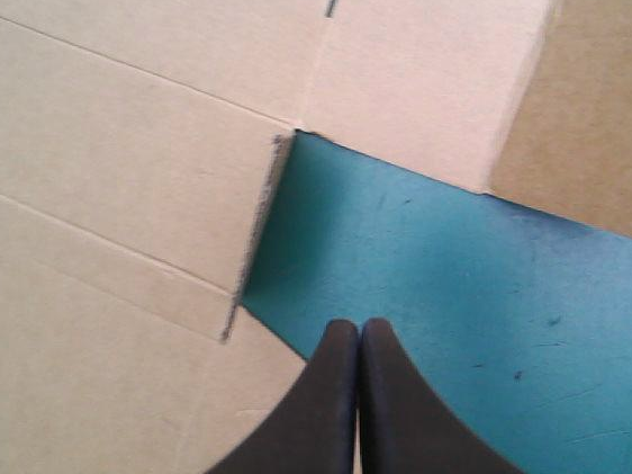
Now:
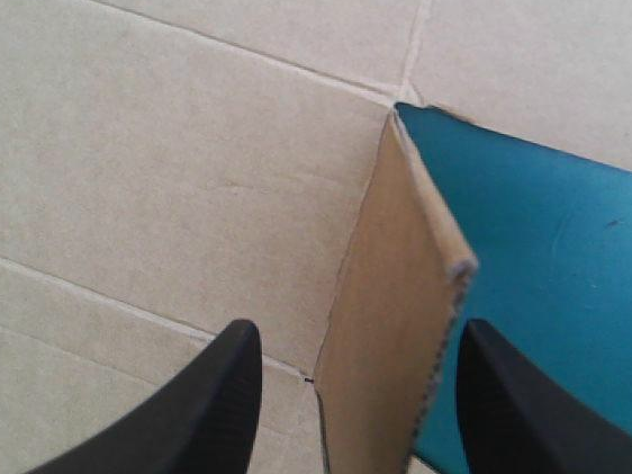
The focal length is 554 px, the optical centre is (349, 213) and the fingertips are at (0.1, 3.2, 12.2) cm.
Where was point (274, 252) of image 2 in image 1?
[222, 214]
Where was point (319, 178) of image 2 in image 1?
[251, 169]
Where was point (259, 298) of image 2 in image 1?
[209, 243]
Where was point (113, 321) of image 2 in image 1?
[116, 259]
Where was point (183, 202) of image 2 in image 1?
[170, 181]
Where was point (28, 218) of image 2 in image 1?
[74, 190]
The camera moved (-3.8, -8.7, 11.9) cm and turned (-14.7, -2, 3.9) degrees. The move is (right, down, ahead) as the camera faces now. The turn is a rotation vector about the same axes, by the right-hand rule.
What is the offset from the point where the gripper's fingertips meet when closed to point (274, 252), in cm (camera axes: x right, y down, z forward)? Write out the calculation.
In image 1: (222, 214)
Lens distortion: small
With the camera's turn undone = (222, 214) rotated by (14.7, 2, -3.9) degrees = (234, 78)
Shift in y = 78 − 252 = -174 px
Pixels from centre = 78 − 213 = -135 px
Depth = (focal length × move down − pixels from centre × move ahead) ÷ shift = (554 × (-8.7) − (-135) × 11.9) ÷ (-174) = (-4819.8 − (-1606.5)) ÷ (-174) = -3213.3 ÷ (-174) = 18.5 cm
Right of the camera = (x − centre x) × depth ÷ focal length = (274 − 349) × 18.5 ÷ 554 = -2.5 cm
Down from the camera = (y − centre y) × depth ÷ focal length = (252 − 213) × 18.5 ÷ 554 = 1.3 cm
Offset = (right, down, depth) − fingertips = (-2.5, 1.3, 18.5) − (0.1, 3.2, 12.2) = (-2.6, -1.9, 6.3) cm
Between the fingers? no
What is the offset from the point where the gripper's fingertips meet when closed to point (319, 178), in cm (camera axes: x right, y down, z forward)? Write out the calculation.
In image 1: (251, 169)
Lens distortion: small
With the camera's turn undone = (251, 169) rotated by (14.7, 2, -3.9) degrees = (258, 27)
Shift in y = 27 − 178 = -151 px
Pixels from centre = 27 − 213 = -186 px
Depth = (focal length × move down − pixels from centre × move ahead) ÷ shift = (554 × (-8.7) − (-186) × 11.9) ÷ (-151) = (-4819.8 − (-2213.4)) ÷ (-151) = -2606.4 ÷ (-151) = 17.3 cm
Right of the camera = (x − centre x) × depth ÷ focal length = (319 − 349) × 17.3 ÷ 554 = -0.9 cm
Down from the camera = (y − centre y) × depth ÷ focal length = (178 − 213) × 17.3 ÷ 554 = -1.1 cm
Offset = (right, down, depth) − fingertips = (-0.9, -1.1, 17.3) − (0.1, 3.2, 12.2) = (-1.0, -4.3, 5.1) cm
Between the fingers? no
